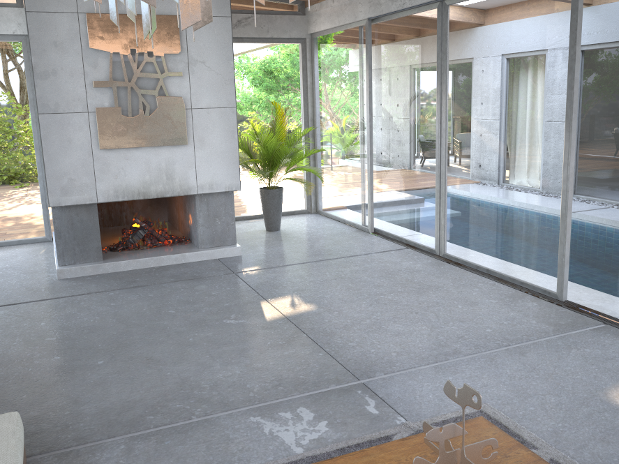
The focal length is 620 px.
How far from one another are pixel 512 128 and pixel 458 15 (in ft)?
4.53

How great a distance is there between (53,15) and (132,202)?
10.4ft

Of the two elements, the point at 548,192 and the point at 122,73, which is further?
the point at 122,73

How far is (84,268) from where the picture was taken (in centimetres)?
663

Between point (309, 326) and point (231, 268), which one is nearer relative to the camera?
point (309, 326)

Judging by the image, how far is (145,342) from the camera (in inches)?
186

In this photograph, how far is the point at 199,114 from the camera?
6.81 m

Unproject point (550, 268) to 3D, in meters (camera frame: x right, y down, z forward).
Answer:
(2.11, 0.32, 5.40)

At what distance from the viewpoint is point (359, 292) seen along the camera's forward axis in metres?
5.75

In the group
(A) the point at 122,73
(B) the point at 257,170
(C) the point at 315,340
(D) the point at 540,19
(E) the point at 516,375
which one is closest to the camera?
(E) the point at 516,375

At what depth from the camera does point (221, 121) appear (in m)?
6.92

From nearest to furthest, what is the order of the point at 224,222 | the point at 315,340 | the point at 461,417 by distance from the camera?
the point at 461,417 → the point at 315,340 → the point at 224,222

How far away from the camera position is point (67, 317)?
5.37 m

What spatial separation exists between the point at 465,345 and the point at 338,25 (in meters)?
5.35

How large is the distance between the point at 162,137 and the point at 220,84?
878mm

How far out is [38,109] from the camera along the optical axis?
619 centimetres

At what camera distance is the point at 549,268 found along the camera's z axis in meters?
5.41

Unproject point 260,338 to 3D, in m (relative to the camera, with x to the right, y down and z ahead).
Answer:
(-0.37, 0.81, 4.74)

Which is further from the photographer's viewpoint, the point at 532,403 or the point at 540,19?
the point at 540,19

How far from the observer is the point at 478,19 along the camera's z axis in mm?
5902

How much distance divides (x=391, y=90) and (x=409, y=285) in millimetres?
2753

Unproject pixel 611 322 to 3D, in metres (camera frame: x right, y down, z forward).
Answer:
(2.35, 0.70, 4.77)

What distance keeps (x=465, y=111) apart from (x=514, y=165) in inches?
35.3
